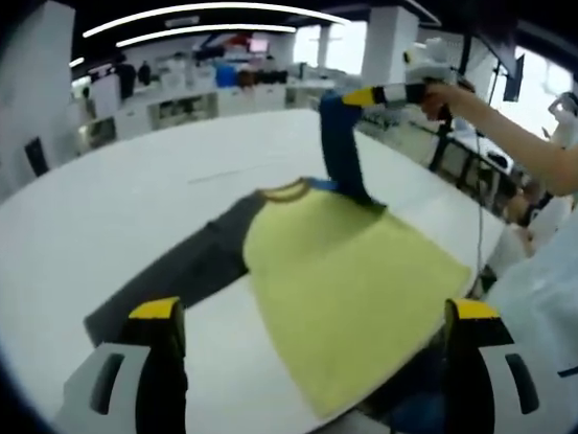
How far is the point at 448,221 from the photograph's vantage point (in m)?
0.451

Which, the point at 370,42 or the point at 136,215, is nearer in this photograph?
the point at 136,215

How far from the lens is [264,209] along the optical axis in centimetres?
46.2

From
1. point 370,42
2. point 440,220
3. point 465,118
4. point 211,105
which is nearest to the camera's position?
point 465,118

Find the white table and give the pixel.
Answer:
(106, 214)

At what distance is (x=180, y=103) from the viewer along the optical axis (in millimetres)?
3691

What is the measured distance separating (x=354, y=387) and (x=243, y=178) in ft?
1.683

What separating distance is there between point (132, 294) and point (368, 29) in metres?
5.052

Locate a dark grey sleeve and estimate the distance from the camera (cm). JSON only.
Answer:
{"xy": [184, 272], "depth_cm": 33.0}

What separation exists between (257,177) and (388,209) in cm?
33.4

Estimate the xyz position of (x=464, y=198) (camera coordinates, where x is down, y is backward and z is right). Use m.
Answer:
(-0.055, -0.541, 0.554)

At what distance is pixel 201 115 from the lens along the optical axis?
370.4cm

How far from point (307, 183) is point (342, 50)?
19.649 ft

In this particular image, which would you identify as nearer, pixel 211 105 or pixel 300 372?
pixel 300 372

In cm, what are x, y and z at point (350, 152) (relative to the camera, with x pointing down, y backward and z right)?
(-11.6, -37.3, 10.9)

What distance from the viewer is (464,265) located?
33.9 centimetres

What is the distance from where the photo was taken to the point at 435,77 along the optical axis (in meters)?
0.229

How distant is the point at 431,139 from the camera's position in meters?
3.616

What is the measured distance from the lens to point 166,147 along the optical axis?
730 mm

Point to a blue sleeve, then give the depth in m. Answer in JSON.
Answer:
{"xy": [341, 152], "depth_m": 0.381}
